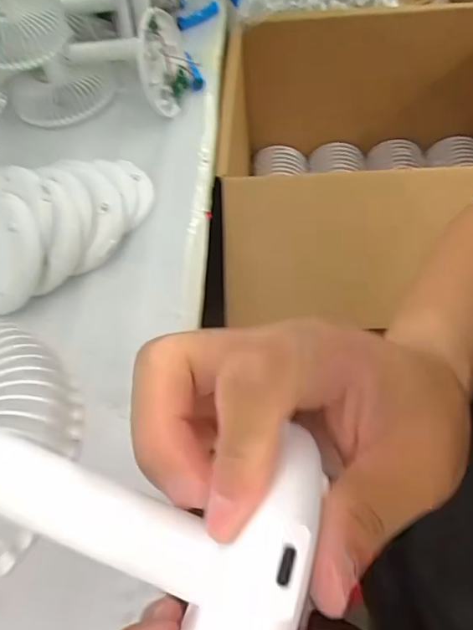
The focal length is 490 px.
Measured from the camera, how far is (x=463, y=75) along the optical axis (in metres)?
0.797

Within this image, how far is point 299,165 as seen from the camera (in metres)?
0.965

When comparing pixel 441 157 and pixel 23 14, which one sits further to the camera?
pixel 441 157

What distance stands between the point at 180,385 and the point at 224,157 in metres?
0.872

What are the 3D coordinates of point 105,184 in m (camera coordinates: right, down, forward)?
(-0.129, -0.128, 0.470)

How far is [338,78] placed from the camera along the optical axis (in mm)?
794

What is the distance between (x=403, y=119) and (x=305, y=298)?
49.0 cm

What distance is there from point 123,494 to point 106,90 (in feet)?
1.918

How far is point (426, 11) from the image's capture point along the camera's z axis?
28.16 inches

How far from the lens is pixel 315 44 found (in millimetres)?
745

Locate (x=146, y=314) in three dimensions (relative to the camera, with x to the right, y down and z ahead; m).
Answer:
(-0.081, -0.001, 0.437)

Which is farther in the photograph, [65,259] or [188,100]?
[188,100]

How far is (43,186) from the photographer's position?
0.425 m

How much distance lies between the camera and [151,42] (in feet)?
1.695

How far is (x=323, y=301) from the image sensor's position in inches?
22.92

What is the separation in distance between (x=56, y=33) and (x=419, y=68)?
56.1 centimetres

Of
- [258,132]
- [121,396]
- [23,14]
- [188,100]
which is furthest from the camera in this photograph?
[258,132]

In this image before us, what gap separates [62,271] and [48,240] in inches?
1.28

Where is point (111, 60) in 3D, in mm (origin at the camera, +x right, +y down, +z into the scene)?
(-150, -307, 574)

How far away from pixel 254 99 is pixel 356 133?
0.202 metres

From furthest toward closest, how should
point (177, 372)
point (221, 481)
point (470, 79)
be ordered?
point (470, 79), point (177, 372), point (221, 481)

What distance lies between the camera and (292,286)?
57.8 centimetres

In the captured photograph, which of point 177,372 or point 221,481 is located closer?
point 221,481
